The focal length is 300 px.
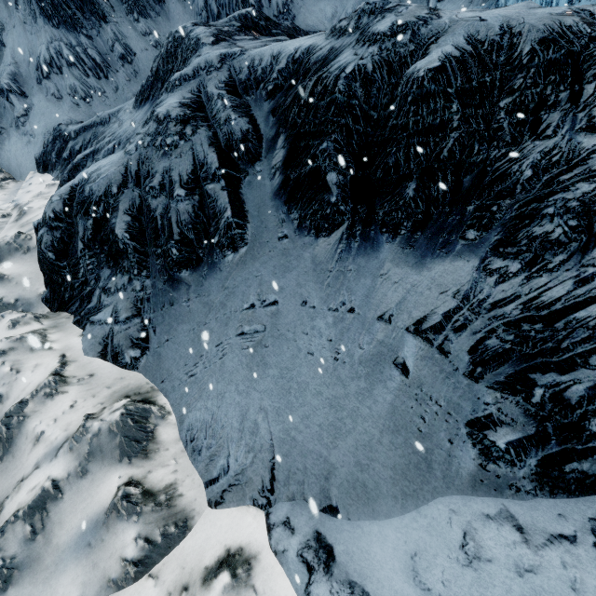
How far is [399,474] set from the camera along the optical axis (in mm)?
2994

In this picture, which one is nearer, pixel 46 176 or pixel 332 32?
pixel 332 32

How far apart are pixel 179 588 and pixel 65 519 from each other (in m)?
1.39

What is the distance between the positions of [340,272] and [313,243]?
75cm

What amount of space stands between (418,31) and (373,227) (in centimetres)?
292

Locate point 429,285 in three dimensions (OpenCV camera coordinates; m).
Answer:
(1.59, -0.15, 3.59)

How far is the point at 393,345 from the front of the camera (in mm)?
3510

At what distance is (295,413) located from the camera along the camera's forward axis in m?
3.50

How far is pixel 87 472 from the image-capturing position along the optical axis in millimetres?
3246

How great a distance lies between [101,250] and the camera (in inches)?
229

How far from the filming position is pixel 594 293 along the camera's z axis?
2740 mm

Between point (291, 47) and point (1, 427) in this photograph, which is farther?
point (291, 47)

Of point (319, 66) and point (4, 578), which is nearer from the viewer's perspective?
point (4, 578)

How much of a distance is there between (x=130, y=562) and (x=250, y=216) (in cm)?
465

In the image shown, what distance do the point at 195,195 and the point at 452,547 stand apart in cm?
593

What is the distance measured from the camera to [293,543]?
9.48 feet

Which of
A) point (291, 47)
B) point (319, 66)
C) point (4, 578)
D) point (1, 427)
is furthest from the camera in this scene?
point (291, 47)

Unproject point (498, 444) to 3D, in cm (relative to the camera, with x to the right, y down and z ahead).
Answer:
(185, 135, 275)

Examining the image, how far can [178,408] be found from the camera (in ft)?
13.2

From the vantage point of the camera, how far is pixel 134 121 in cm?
1014

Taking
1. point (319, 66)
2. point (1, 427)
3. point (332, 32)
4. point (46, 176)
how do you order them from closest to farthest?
1. point (1, 427)
2. point (319, 66)
3. point (332, 32)
4. point (46, 176)

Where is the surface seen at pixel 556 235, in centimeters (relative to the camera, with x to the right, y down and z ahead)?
(261, -63, 301)

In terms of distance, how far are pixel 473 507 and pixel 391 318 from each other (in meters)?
1.97
